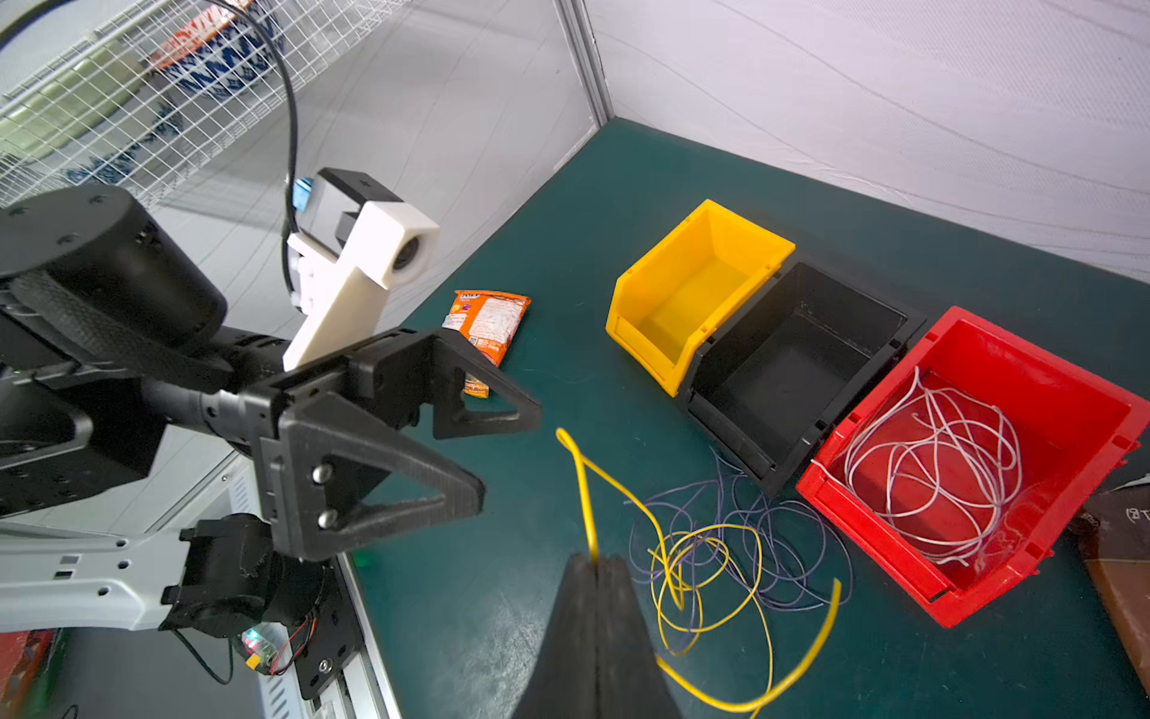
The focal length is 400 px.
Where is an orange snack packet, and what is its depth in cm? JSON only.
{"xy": [485, 316], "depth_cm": 58.0}
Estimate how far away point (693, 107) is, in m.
0.65
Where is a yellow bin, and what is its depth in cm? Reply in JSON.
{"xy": [692, 280], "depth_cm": 50.1}
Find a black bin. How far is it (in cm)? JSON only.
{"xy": [804, 350], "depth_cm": 42.6}
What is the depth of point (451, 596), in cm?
42.1
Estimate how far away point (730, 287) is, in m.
0.49
